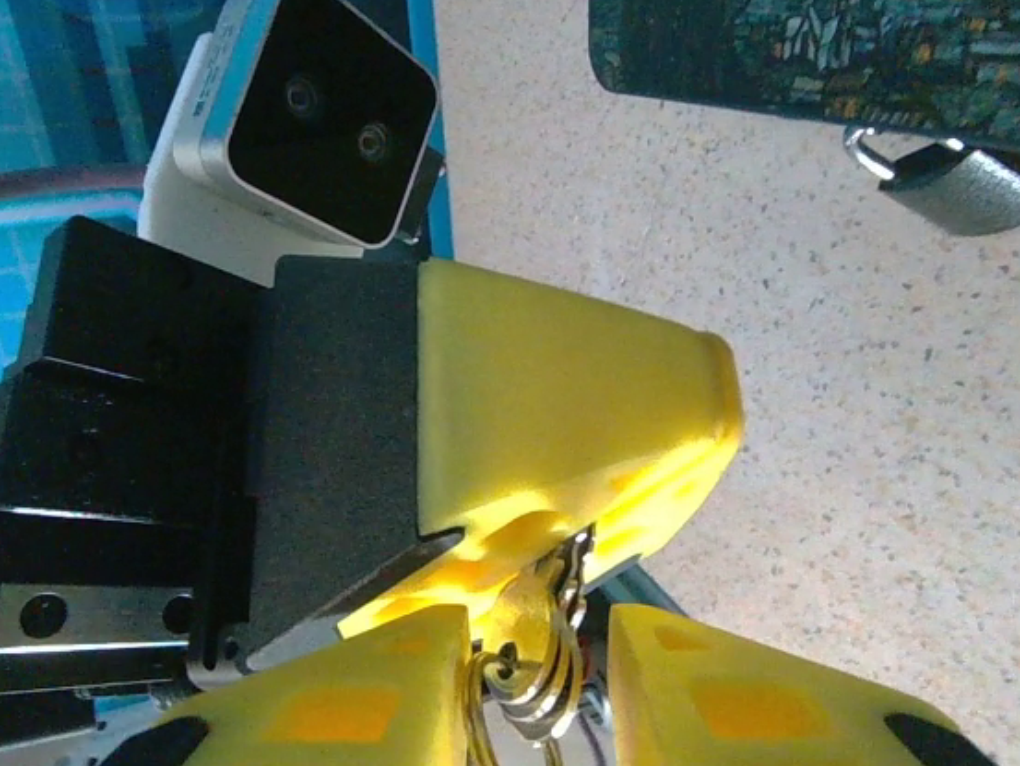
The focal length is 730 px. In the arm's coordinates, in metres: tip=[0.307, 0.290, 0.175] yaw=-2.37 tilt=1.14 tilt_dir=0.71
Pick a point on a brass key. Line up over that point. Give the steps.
Brass key: pixel (543, 608)
Spot straight below the gripper: (557, 633)
Offset right in the image: about -0.006 m
Offset up in the image: about 0.000 m
Image right, in the arm's axes = (cos(yaw), sin(yaw)) = (cos(-2.37), sin(-2.37)) = (-0.717, -0.697)
Image up, in the arm's axes = (-sin(yaw), cos(yaw)) = (0.697, -0.717)
Move = offset right * image right + offset up * image up = -0.006 * (-0.717, -0.697) + 0.000 * (0.697, -0.717) = (0.004, 0.004) m
Target = tip + move = (0.307, 0.290) + (0.004, 0.004) = (0.311, 0.294) m
Length of the move = sqrt(0.004^2 + 0.004^2) = 0.006 m
Already lined up (within 0.02 m)? 0.006 < 0.02, so yes
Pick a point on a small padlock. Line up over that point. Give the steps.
Small padlock: pixel (965, 187)
Spot straight below the gripper: (557, 633)
Offset right in the image: about -0.054 m (measured parallel to the ground, though from here the point appears right of the landing spot)
Offset up in the image: about 0.040 m
Image right, in the arm's axes = (cos(yaw), sin(yaw)) = (cos(-2.37), sin(-2.37)) = (-0.717, -0.697)
Image up, in the arm's axes = (-sin(yaw), cos(yaw)) = (0.697, -0.717)
Move = offset right * image right + offset up * image up = -0.054 * (-0.717, -0.697) + 0.040 * (0.697, -0.717) = (0.067, 0.009) m
Target = tip + move = (0.307, 0.290) + (0.067, 0.009) = (0.374, 0.299) m
Length of the move = sqrt(0.067^2 + 0.009^2) = 0.068 m
Already lined up (within 0.02 m)? 0.068 >= 0.02, so no
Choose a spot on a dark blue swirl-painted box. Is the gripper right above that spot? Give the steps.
Dark blue swirl-painted box: pixel (860, 13)
Spot straight below the gripper: (557, 633)
Offset right in the image: about -0.046 m (measured parallel to the ground, though from here the point appears right of the landing spot)
Offset up in the image: about 0.076 m
Image right, in the arm's axes = (cos(yaw), sin(yaw)) = (cos(-2.37), sin(-2.37)) = (-0.717, -0.697)
Image up, in the arm's axes = (-sin(yaw), cos(yaw)) = (0.697, -0.717)
Move = offset right * image right + offset up * image up = -0.046 * (-0.717, -0.697) + 0.076 * (0.697, -0.717) = (0.086, -0.022) m
Target = tip + move = (0.307, 0.290) + (0.086, -0.022) = (0.393, 0.268) m
Length of the move = sqrt(0.086^2 + (-0.022)^2) = 0.089 m
Lined up (within 0.02 m)? 0.089 >= 0.02, so no
